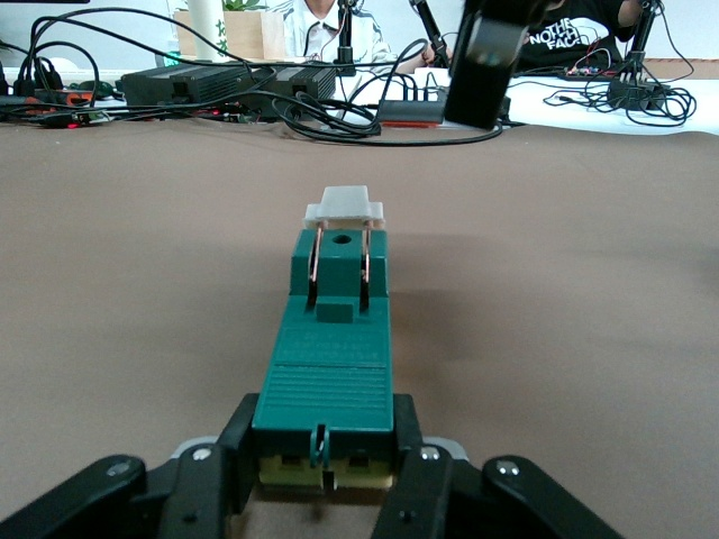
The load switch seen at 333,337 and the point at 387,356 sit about 22 mm from each other.
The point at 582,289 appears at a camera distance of 247 mm.
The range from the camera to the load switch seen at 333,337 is 162 mm.
